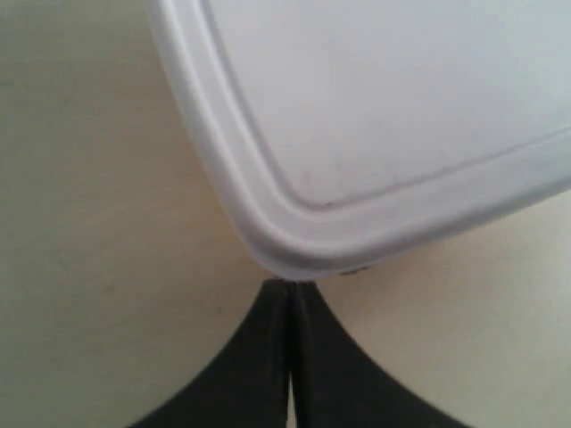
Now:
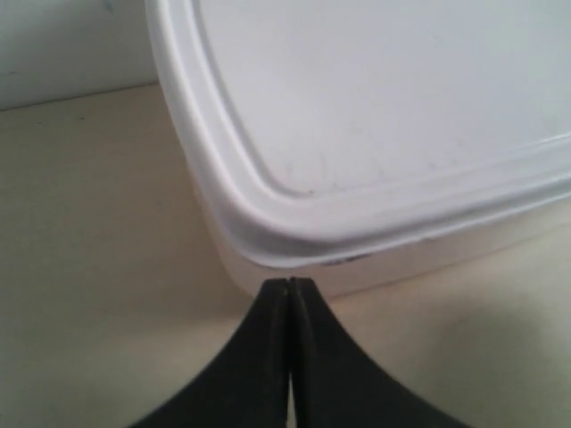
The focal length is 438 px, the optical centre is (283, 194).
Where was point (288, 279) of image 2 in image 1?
on the gripper
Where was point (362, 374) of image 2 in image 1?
on the gripper
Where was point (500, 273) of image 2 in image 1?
out of view
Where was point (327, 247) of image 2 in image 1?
moved
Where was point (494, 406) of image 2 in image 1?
out of view
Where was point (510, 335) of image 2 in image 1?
out of view
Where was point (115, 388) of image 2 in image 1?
out of view
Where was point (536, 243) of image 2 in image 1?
out of view
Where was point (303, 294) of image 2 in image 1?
on the gripper
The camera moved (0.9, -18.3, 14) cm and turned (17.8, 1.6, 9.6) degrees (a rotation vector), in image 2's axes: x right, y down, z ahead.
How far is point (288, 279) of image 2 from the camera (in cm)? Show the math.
In image 1: it moves with the camera, so can't triangulate
Estimated depth: about 11.4 cm
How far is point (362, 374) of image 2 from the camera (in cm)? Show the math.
In image 1: it moves with the camera, so can't triangulate
Estimated depth: about 7.2 cm
